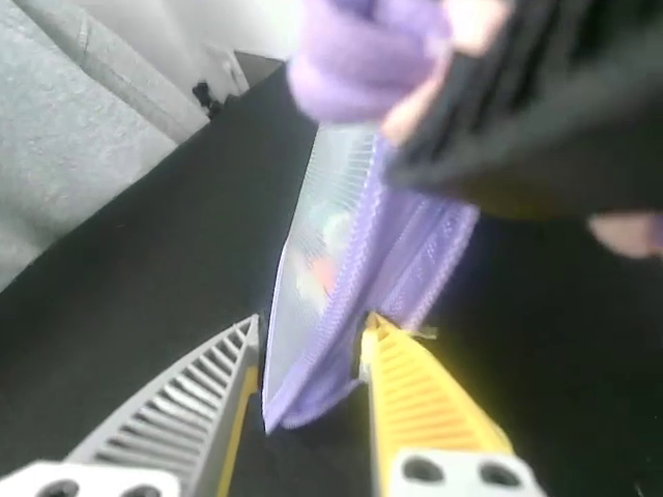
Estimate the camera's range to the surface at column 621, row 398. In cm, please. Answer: 19.3
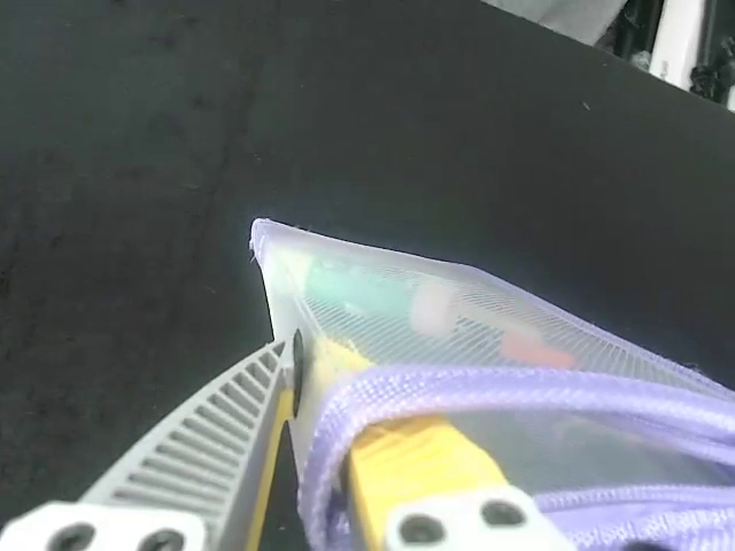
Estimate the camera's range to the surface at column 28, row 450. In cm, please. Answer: 26.3
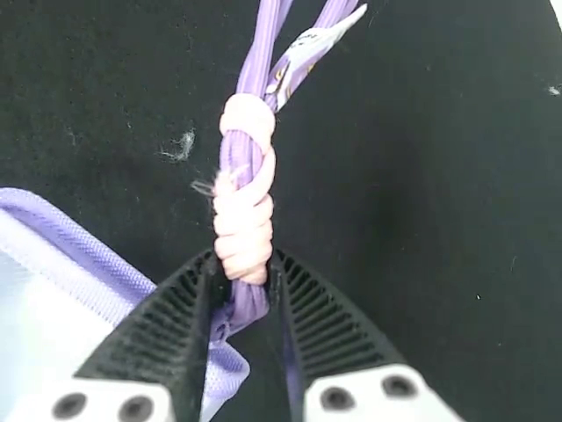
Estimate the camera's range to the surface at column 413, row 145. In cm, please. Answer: 23.9
